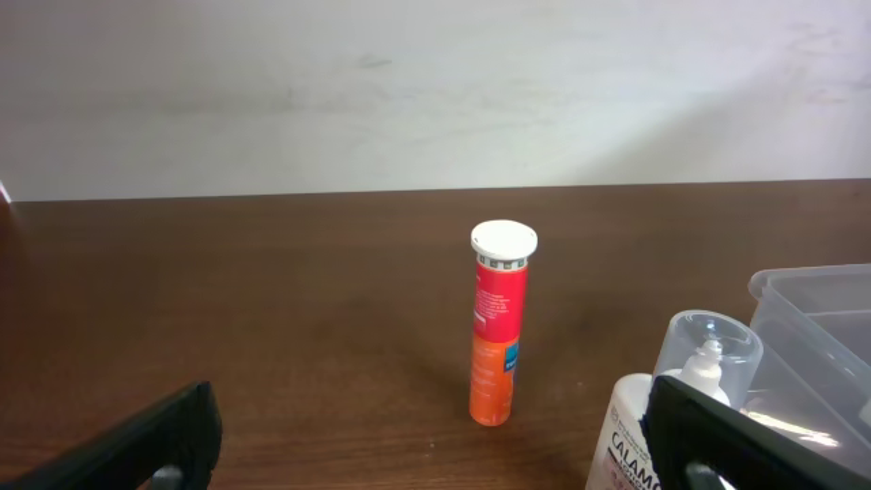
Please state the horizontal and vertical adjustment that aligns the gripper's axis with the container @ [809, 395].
Move 20.4 centimeters right and 10.6 centimeters down.
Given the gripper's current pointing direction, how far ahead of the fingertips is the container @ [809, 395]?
10.9 centimeters ahead.
